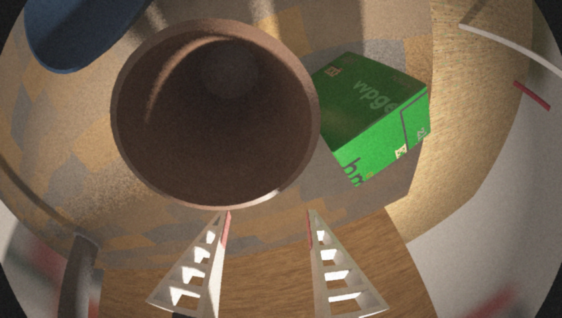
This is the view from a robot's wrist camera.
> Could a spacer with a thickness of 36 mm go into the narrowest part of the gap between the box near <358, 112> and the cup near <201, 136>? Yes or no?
No.
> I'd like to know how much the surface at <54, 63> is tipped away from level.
78 degrees.
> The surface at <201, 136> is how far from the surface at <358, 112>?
89 mm.
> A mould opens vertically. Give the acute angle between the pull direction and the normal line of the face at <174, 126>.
84 degrees.
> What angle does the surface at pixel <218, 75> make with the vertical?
90 degrees.
